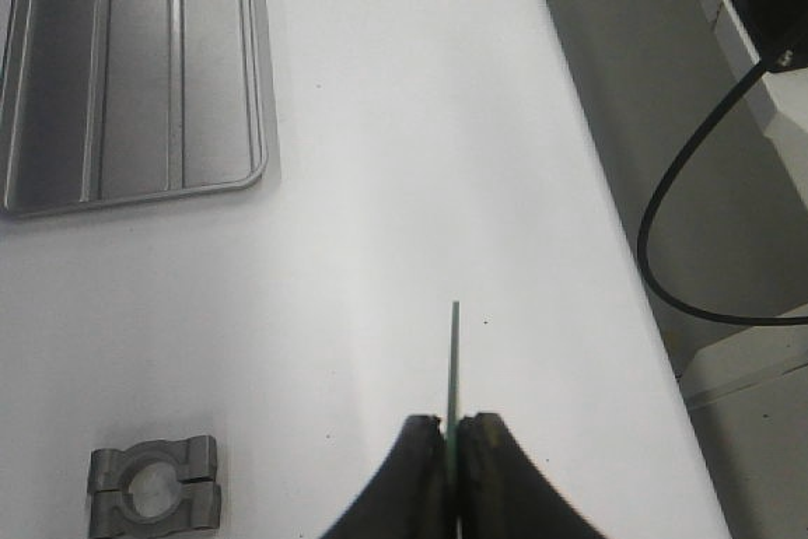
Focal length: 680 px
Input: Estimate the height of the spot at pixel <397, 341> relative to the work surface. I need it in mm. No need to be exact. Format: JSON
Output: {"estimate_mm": 0}
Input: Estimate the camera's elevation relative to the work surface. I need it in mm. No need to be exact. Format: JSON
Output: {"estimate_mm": 312}
